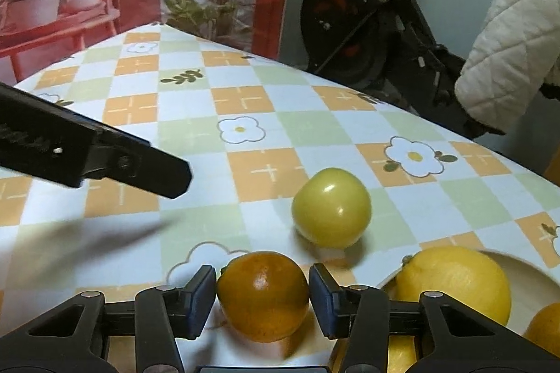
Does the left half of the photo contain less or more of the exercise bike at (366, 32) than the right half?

Less

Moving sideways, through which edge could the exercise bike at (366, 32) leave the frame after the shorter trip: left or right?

Right

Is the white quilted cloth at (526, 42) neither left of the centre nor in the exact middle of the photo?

Yes

